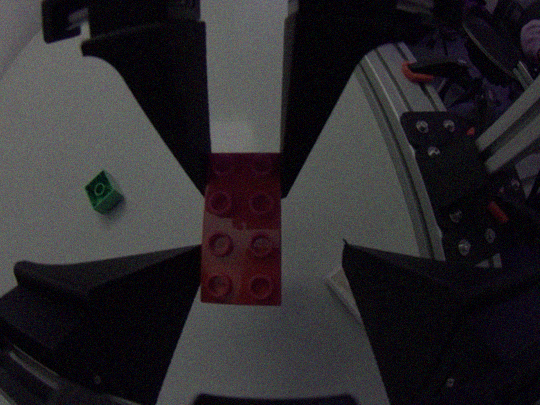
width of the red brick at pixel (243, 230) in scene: 3.0 cm
